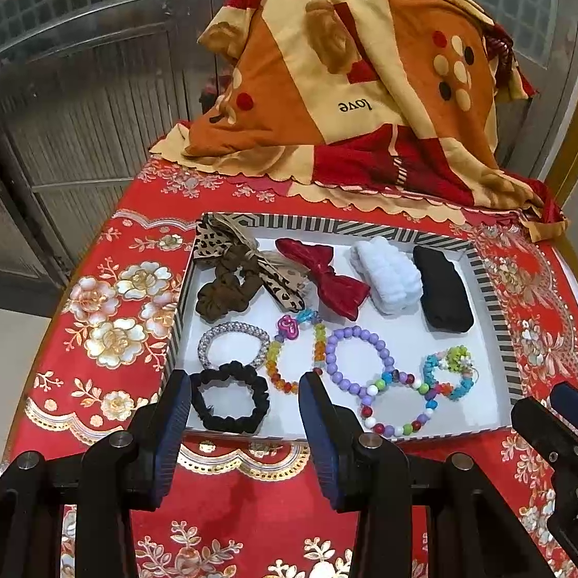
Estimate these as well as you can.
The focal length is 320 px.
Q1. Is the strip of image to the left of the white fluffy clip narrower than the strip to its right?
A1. no

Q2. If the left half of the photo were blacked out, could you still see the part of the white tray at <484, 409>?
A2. yes

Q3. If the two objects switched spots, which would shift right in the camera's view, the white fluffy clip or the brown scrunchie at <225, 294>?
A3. the brown scrunchie

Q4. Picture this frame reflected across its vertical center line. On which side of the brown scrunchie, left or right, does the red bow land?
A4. left

